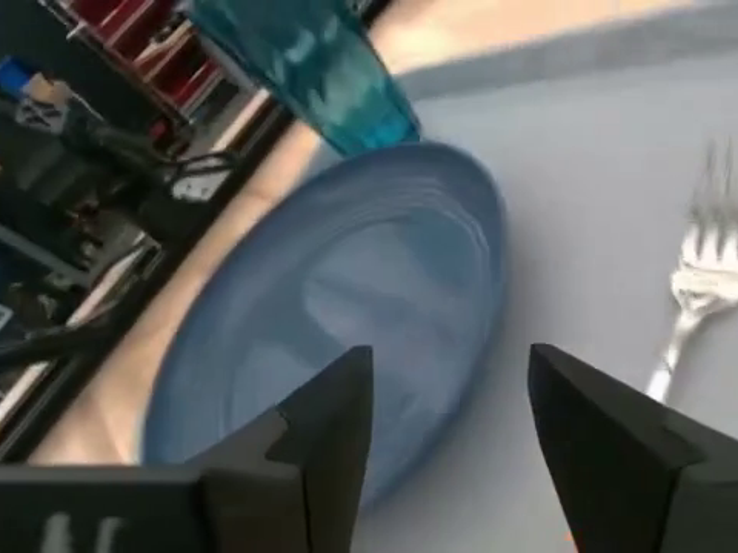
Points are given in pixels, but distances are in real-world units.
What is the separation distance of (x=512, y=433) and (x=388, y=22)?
1.630 feet

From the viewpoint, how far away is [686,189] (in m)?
0.200

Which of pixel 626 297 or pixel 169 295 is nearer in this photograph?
pixel 626 297

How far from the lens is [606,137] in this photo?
24.5 centimetres

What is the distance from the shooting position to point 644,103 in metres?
0.241

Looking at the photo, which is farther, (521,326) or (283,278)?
(283,278)

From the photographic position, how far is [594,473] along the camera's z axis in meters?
0.075

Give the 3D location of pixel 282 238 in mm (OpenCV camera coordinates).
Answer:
(-61, -27, 363)

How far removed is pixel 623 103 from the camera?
0.250 meters

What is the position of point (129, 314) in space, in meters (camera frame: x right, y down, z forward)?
(-0.229, 0.036, 0.496)

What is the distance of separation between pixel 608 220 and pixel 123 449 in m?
0.362

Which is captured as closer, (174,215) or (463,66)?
(463,66)

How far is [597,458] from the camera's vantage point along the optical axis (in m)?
0.074

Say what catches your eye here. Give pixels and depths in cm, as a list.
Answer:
- fork (706, 275): 17.5 cm
- plate (345, 314): 29.9 cm

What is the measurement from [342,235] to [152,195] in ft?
0.824

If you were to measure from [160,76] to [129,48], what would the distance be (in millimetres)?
210

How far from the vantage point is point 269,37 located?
11.78 inches

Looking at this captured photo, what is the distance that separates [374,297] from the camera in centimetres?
29.2
